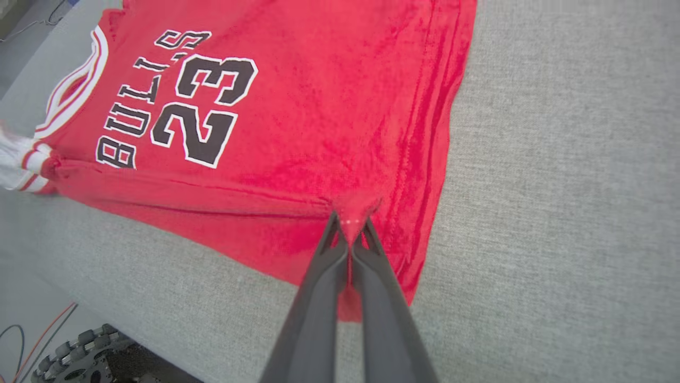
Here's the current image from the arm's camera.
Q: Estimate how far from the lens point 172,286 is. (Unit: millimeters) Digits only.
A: 189
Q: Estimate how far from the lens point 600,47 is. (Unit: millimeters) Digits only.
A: 143
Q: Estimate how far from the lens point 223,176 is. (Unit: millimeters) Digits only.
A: 187
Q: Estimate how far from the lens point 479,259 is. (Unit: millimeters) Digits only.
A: 131
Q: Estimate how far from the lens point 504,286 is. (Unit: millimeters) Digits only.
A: 125
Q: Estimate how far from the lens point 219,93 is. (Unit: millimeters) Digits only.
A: 210
